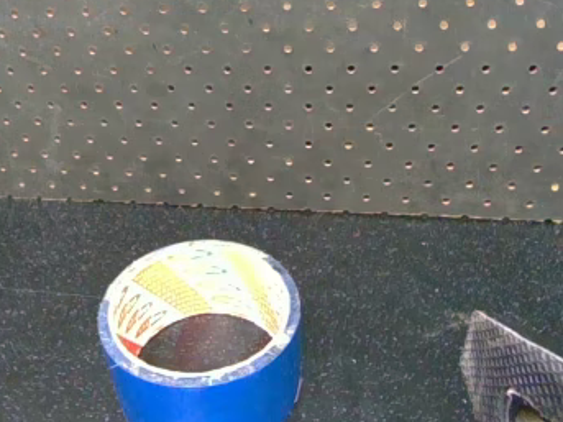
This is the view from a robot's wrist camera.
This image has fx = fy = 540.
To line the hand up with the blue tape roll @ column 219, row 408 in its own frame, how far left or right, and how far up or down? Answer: Left 0.2 in, then down 4.5 in
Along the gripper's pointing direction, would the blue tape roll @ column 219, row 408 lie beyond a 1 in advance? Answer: Yep
